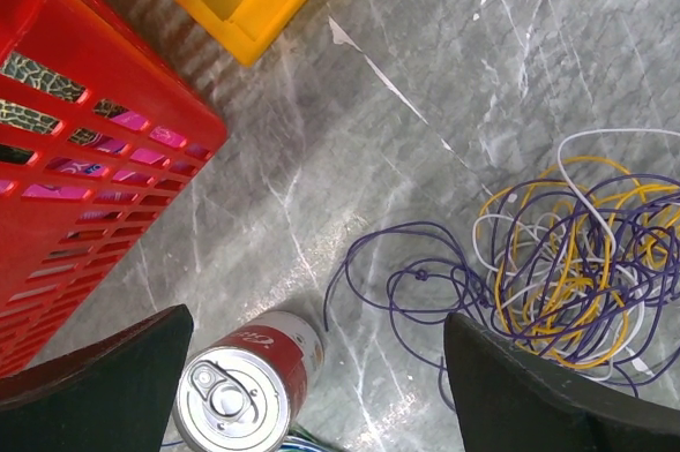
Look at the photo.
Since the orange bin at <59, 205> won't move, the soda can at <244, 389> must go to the left in the image to meet it.
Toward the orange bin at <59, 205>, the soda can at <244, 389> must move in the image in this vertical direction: up.
